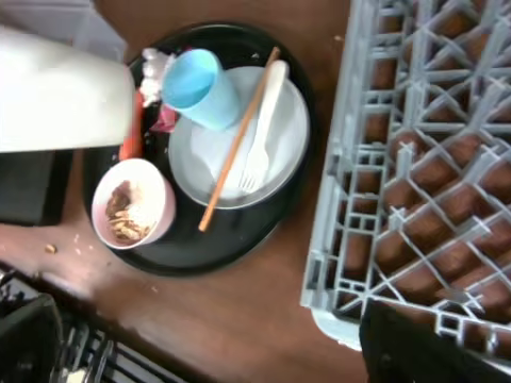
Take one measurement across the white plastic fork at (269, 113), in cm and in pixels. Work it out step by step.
Actual size ≈ 16.4 cm
Edge pixels: (249, 193), (283, 62)
Size in pixels = √((283 - 249)² + (193 - 62)²) = 135 px
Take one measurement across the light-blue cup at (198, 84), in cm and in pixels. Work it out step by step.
Actual size ≈ 10.3 cm
Edge pixels: (170, 67), (240, 111)
Size in pixels = √((240 - 170)² + (111 - 67)²) = 83 px
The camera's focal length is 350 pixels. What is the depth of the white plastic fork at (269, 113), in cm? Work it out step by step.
Distance = focal length · actual size / size in pixels = 350 · 16.4 / 135 = 42.5 cm
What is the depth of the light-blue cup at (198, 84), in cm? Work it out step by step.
Distance = focal length · actual size / size in pixels = 350 · 10.3 / 83 = 43.4 cm
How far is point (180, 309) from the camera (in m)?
0.436
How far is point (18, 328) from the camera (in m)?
0.075
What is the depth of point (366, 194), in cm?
35.3
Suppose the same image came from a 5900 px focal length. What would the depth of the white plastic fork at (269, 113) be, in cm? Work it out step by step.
Distance = focal length · actual size / size in pixels = 5900 · 16.4 / 135 = 716.7 cm
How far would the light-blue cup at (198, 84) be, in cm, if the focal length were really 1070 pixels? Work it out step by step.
Distance = focal length · actual size / size in pixels = 1070 · 10.3 / 83 = 132.8 cm
